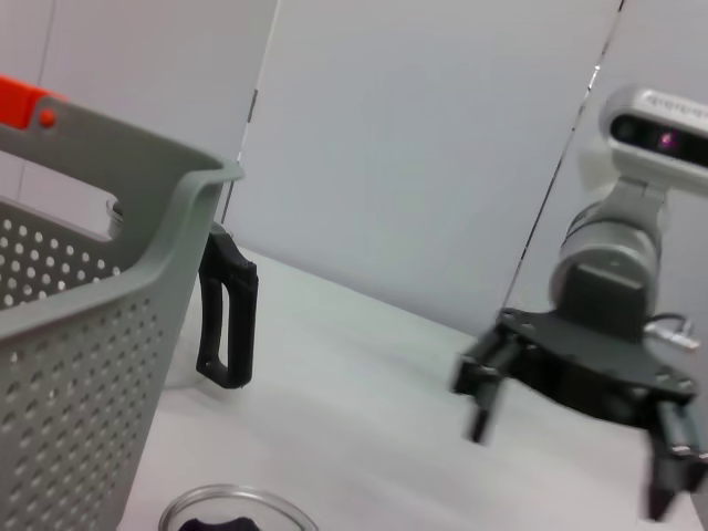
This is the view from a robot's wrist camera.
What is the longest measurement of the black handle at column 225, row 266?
Approx. 0.108 m
